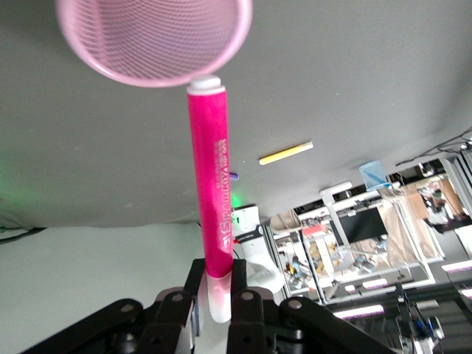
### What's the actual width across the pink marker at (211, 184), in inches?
0.6 inches.

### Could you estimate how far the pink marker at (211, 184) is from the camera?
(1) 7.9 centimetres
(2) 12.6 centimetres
2

